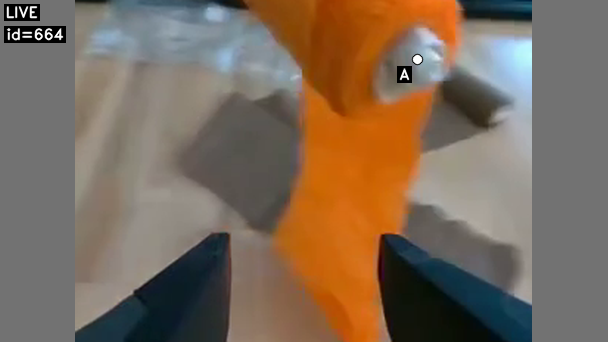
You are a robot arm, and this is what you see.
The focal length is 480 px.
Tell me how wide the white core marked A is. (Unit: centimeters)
1.5
